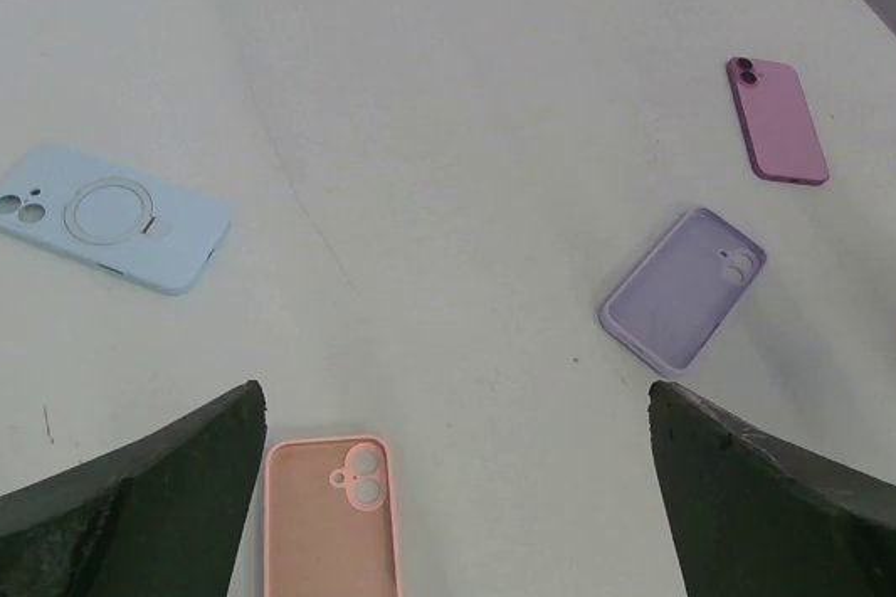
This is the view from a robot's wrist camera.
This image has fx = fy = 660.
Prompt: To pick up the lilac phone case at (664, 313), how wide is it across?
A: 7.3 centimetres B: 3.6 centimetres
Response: A

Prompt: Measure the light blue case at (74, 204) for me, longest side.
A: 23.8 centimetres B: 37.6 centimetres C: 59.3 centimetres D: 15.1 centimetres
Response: D

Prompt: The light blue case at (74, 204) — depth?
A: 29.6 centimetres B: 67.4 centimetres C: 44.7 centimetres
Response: C

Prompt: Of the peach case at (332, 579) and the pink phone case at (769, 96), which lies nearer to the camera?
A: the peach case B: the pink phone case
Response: A

